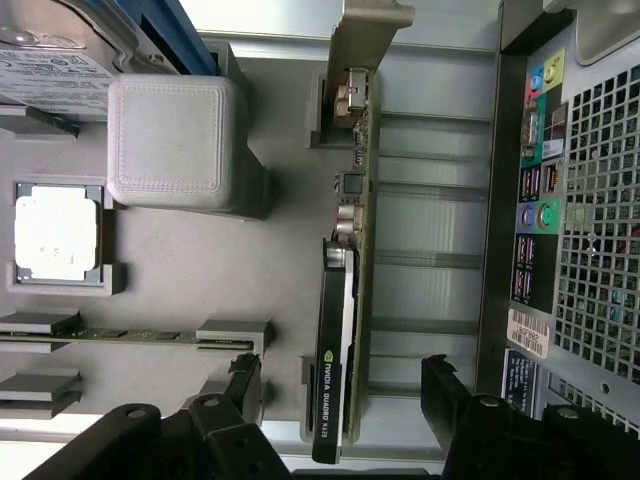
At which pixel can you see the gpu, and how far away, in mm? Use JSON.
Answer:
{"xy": [340, 330], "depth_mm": 151}

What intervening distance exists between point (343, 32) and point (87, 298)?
0.20 m

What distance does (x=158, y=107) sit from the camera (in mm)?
84

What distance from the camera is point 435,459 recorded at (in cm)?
24.4

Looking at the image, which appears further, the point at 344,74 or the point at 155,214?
the point at 155,214

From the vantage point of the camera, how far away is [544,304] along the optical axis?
18.6cm

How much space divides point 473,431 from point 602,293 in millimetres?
101

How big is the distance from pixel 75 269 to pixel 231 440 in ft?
0.57

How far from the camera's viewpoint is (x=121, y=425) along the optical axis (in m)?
0.09

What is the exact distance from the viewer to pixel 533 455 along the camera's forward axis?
8.5 cm

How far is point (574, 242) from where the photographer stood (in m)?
0.17

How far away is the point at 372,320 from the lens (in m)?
0.24

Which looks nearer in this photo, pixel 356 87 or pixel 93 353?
pixel 356 87

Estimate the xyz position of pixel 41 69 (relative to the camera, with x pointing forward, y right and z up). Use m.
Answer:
(0.138, -0.098, 0.062)

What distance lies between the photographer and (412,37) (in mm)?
228

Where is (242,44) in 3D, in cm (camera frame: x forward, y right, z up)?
(22.7, -4.4, 11.6)

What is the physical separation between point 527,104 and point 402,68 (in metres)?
0.07

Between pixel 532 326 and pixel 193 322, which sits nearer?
pixel 532 326
